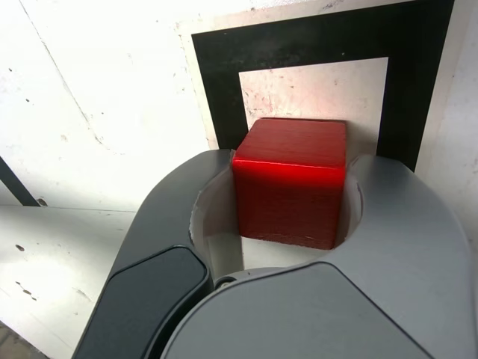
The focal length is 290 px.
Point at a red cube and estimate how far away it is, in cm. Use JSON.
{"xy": [289, 161], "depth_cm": 10.4}
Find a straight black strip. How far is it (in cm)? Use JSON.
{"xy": [20, 192], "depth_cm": 23.4}
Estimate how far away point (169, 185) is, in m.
0.10
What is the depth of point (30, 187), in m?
0.23
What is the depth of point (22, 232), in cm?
27.6
